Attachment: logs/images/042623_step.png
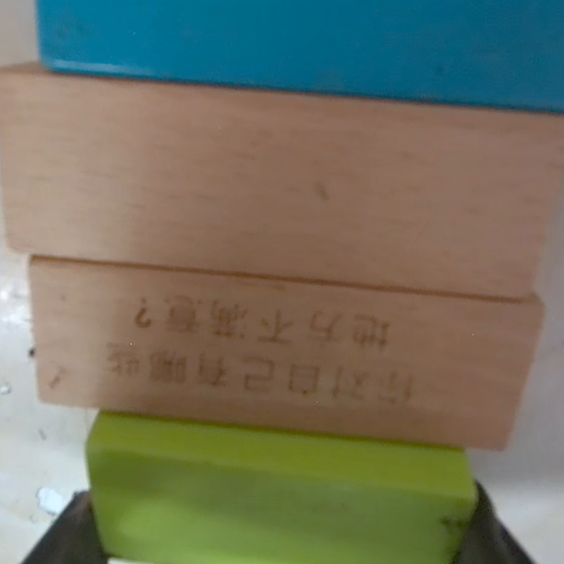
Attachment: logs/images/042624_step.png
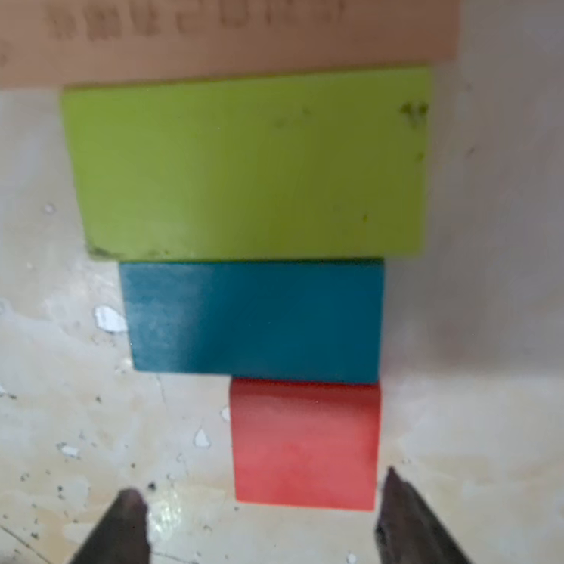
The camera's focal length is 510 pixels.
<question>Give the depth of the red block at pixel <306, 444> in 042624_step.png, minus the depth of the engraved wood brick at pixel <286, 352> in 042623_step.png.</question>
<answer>31 millimetres</answer>
